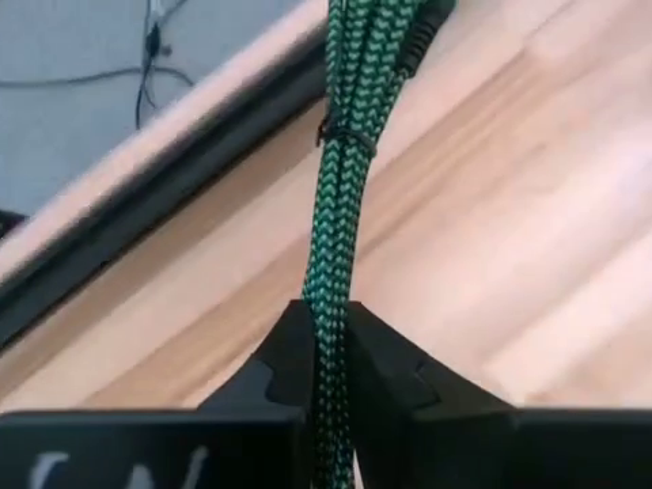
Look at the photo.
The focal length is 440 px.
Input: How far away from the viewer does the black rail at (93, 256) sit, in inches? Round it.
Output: 7 inches
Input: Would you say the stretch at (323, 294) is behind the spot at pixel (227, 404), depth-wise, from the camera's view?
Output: yes
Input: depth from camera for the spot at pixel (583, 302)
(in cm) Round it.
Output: 19 centimetres
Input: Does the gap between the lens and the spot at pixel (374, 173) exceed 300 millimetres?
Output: no
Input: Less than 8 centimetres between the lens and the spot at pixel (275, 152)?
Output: no
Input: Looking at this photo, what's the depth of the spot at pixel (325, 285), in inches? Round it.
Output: 4 inches
